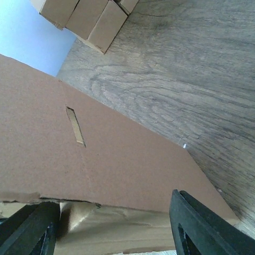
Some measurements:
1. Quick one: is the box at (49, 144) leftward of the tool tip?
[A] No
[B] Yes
B
